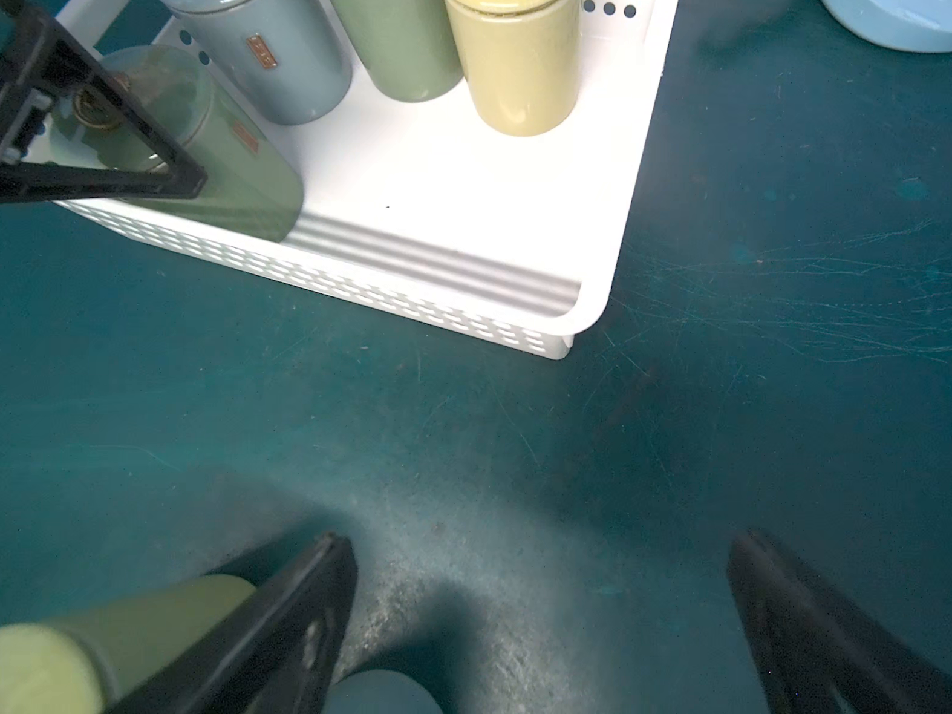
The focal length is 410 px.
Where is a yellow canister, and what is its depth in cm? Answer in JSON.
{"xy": [516, 26], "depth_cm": 21.9}
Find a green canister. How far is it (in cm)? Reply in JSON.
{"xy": [249, 201], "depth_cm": 24.2}
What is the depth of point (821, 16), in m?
0.315
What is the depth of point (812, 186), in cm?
27.0
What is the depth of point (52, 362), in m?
0.257
